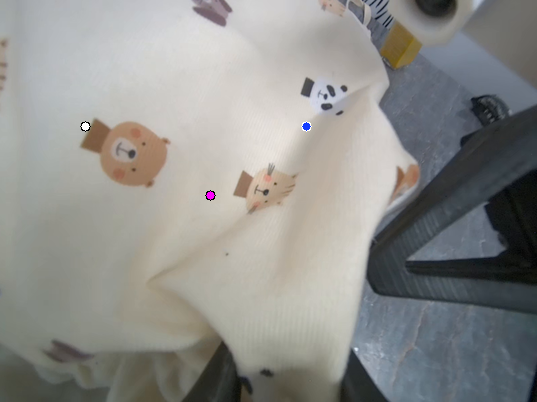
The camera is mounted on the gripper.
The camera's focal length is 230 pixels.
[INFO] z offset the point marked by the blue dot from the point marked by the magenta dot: 0.026 m
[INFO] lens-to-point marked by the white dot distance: 0.092 m
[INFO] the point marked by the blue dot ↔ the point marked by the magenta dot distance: 0.070 m
